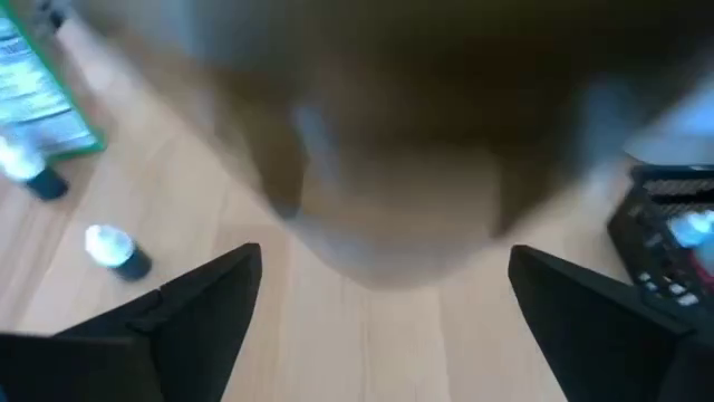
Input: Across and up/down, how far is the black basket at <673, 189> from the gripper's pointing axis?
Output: Right: 196 mm, down: 20 mm.
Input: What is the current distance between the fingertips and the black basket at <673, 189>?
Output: 233 mm.
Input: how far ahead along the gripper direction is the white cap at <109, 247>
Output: 69 mm.
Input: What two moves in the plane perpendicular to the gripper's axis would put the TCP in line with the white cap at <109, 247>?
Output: Left: 137 mm, down: 33 mm.
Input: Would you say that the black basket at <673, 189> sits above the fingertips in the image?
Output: Yes.
